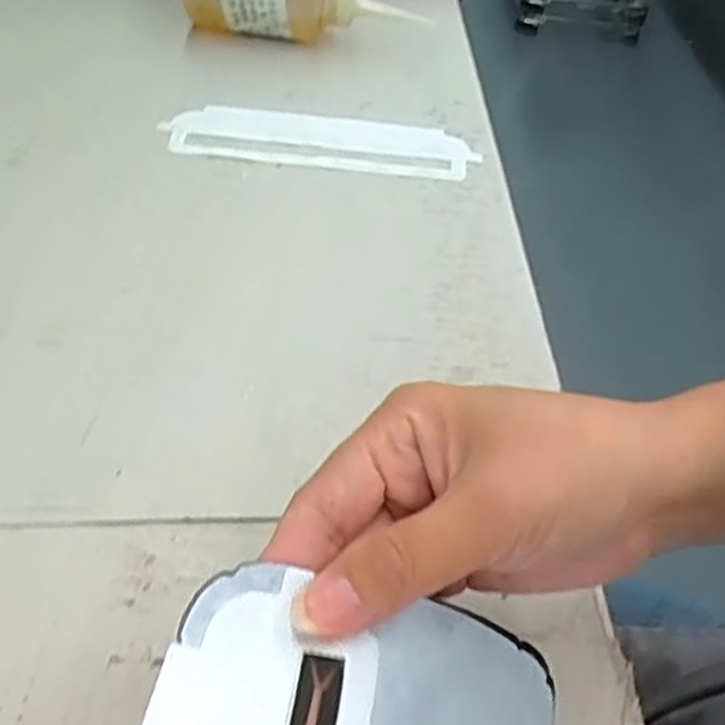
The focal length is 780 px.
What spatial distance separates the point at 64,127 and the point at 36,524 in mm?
267

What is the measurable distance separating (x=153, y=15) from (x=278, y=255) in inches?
10.30

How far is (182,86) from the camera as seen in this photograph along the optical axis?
49.8 cm

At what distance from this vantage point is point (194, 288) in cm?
38.6

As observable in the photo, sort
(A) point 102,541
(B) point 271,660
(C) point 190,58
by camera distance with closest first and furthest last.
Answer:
(B) point 271,660 → (A) point 102,541 → (C) point 190,58

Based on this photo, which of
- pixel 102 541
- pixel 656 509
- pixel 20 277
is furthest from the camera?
pixel 20 277

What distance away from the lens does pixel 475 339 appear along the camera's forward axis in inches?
14.99

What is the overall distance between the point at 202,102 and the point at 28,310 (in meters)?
0.19

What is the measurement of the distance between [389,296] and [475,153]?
0.452 feet

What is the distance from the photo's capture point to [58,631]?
27.9cm

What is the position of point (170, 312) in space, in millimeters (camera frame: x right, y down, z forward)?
(-92, -24, 373)

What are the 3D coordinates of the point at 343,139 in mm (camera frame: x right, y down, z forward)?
(-11, -135, 475)

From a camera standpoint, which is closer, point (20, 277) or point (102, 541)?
point (102, 541)

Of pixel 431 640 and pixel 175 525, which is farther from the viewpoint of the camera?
pixel 175 525

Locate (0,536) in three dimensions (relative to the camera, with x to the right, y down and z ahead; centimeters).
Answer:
(-13.7, 6.6, 29.8)

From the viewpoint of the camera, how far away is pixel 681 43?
6.619 feet

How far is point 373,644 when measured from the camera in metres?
0.20

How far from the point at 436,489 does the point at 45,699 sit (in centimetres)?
15.7

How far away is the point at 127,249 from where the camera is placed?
0.40 meters

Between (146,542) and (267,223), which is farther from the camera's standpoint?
(267,223)

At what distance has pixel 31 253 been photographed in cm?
39.8

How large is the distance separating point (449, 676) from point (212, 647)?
6.6 cm

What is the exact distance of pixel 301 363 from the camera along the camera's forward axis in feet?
1.18
